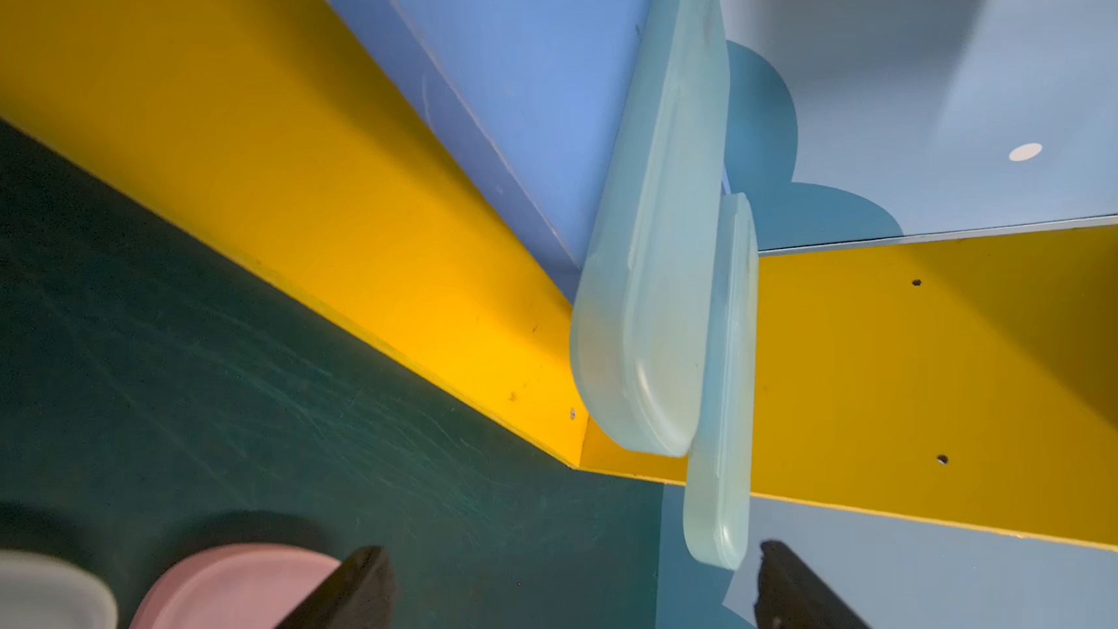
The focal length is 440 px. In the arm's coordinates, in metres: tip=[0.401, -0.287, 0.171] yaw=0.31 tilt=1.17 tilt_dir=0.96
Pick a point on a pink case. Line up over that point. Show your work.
Pink case: pixel (225, 596)
Where the gripper would land: (213, 470)
Offset right in the picture ≈ 0.002 m
Offset up in the picture ≈ -0.040 m
Picture right, in the arm's axes = (cos(yaw), sin(yaw)) = (cos(0.31), sin(0.31)) = (0.952, 0.305)
Picture up, in the arm's axes = (-sin(yaw), cos(yaw)) = (-0.305, 0.952)
Move = offset right × picture right + offset up × picture up = 0.002 × (0.952, 0.305) + (-0.040) × (-0.305, 0.952) = (0.014, -0.037) m
Goal = tip + move = (0.401, -0.287) + (0.014, -0.037) = (0.415, -0.324) m
Length of the move = √(0.014² + (-0.037)²) = 0.040 m
Lined up before moving (within 0.02 m)? 0.040 ≥ 0.02, so no
